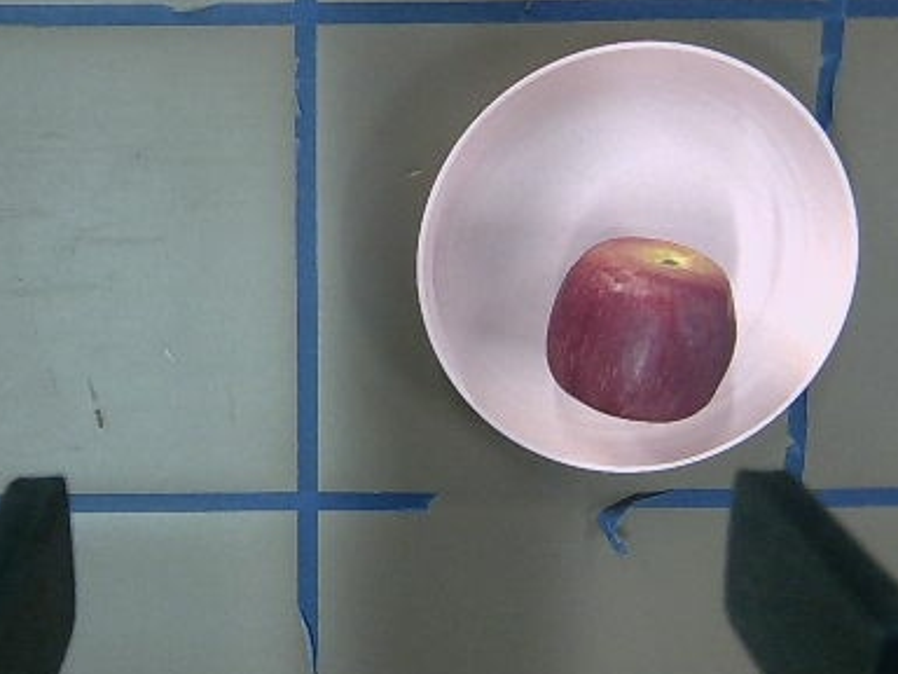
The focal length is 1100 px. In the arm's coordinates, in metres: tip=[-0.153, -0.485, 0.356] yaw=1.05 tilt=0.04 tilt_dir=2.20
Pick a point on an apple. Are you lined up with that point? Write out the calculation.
Apple: pixel (644, 310)
Where the gripper would land: (348, 191)
Error right in the image: about 0.118 m
Error up in the image: about -0.041 m
Image right, in the arm's axes = (cos(yaw), sin(yaw)) = (cos(1.05), sin(1.05)) = (0.498, 0.867)
Image up, in the arm's axes = (-sin(yaw), cos(yaw)) = (-0.867, 0.498)
Move = error right * image right + error up * image up = 0.118 * (0.498, 0.867) + (-0.041) * (-0.867, 0.498) = (0.094, 0.082) m
Target = tip + move = (-0.153, -0.485) + (0.094, 0.082) = (-0.059, -0.403) m
Length of the move = sqrt(0.094^2 + 0.082^2) = 0.125 m
Lined up (within 0.02 m)? 0.125 >= 0.02, so no
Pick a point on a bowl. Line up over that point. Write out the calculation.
Bowl: pixel (669, 141)
Where the gripper would land: (348, 191)
Error right in the image: about 0.147 m
Error up in the image: about 0.021 m
Image right, in the arm's axes = (cos(yaw), sin(yaw)) = (cos(1.05), sin(1.05)) = (0.498, 0.867)
Image up, in the arm's axes = (-sin(yaw), cos(yaw)) = (-0.867, 0.498)
Move = error right * image right + error up * image up = 0.147 * (0.498, 0.867) + 0.021 * (-0.867, 0.498) = (0.055, 0.138) m
Target = tip + move = (-0.153, -0.485) + (0.055, 0.138) = (-0.098, -0.347) m
Length of the move = sqrt(0.055^2 + 0.138^2) = 0.149 m
Lined up before the move (within 0.02 m)? 0.149 >= 0.02, so no
